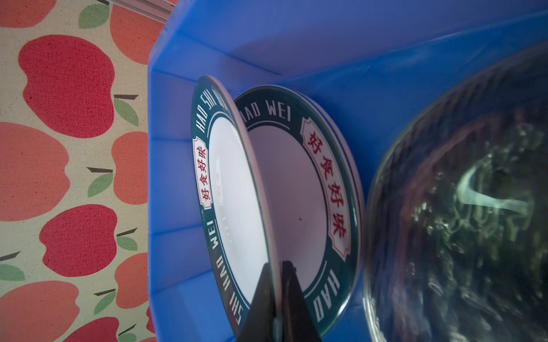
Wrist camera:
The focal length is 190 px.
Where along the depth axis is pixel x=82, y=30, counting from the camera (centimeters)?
About 38.4cm.
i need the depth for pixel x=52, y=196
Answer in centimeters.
About 41.8cm.
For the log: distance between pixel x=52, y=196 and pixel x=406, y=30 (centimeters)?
About 65.3cm.
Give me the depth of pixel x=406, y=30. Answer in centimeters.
About 8.8cm.
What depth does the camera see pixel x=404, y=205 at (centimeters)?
About 8.4cm.
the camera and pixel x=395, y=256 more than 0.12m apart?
Nope.
